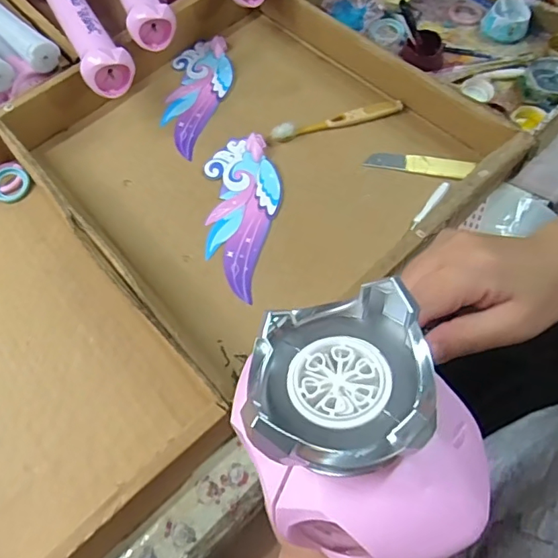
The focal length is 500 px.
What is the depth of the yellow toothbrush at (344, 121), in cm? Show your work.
Edge pixels: (268, 137), (404, 104)
True span parallel to the image plane ≈ 14.5 cm
Span in the image = √((404 − 268)² + (137 − 104)²) = 140 px
Depth = focal length × true span ÷ span in the image = 500 × 14.5 ÷ 140 = 51.8 cm
